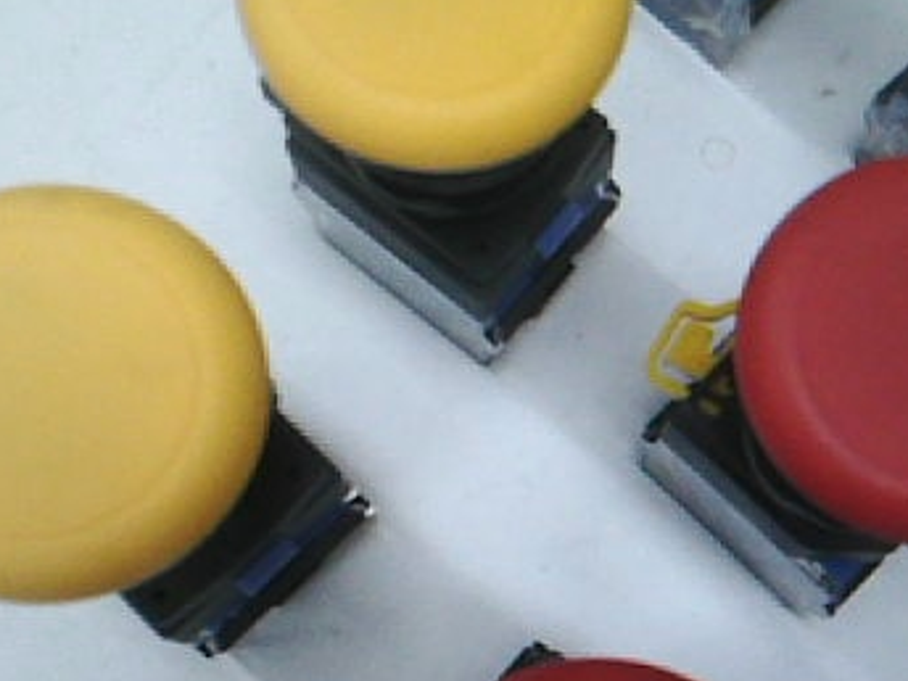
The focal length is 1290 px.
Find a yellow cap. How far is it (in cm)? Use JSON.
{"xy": [54, 391], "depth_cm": 11.5}
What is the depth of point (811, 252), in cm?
12.3
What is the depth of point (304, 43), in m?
0.122
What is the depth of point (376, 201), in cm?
16.0
